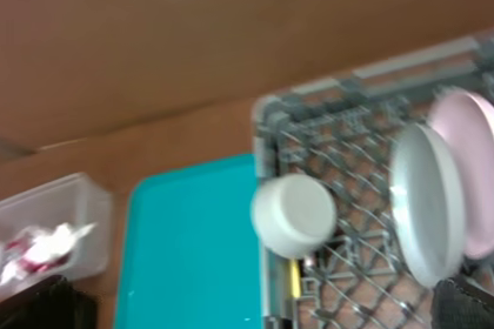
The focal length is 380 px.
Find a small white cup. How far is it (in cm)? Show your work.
Location: (294, 213)
Opposite edges: (257, 233), (331, 196)
Size in pixels = √((331 − 257)² + (233 − 196)²) = 83 px
True size ≈ 11.4 cm
Distance = focal length × true size ÷ size in pixels = 380 × 11.4 ÷ 83 = 52.2 cm
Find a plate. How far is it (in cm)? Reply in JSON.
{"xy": [466, 121], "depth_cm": 43.0}
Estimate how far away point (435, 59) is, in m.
0.537
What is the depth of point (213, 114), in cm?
79.2
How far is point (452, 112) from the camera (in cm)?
45.3
